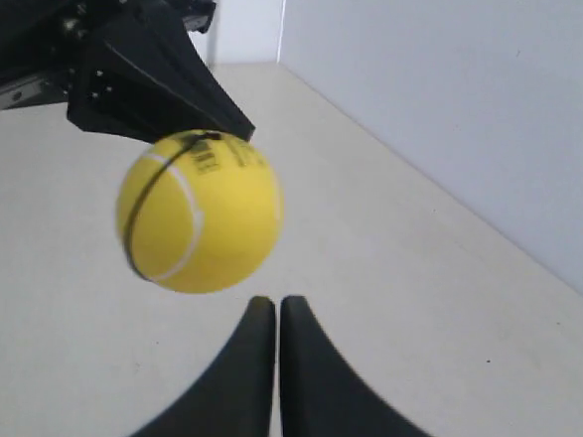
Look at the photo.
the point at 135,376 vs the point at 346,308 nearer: the point at 135,376
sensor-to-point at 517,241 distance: 52.3 cm
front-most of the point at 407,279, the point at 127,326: the point at 127,326
